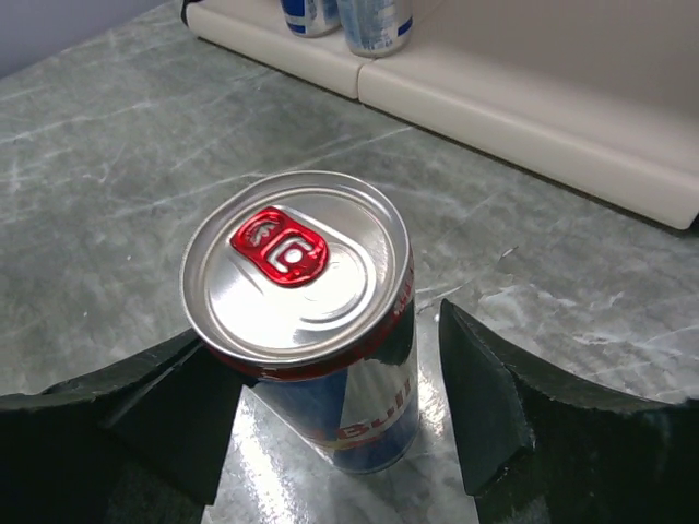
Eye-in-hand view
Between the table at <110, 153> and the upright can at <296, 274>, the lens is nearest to the upright can.
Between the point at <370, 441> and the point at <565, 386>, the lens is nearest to the point at <565, 386>.
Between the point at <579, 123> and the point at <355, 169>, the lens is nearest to the point at <579, 123>.
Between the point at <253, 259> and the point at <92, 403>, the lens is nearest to the point at <92, 403>.
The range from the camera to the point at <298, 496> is 7.5 inches.
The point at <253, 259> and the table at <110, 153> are 13.1 inches apart.
